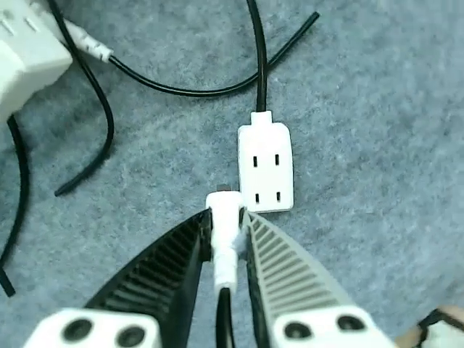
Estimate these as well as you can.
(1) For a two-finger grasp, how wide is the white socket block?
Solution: 1.2 inches.
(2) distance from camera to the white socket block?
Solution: 7.2 inches.
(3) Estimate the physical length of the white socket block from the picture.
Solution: 2.2 inches.
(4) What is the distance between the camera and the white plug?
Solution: 4.9 inches.
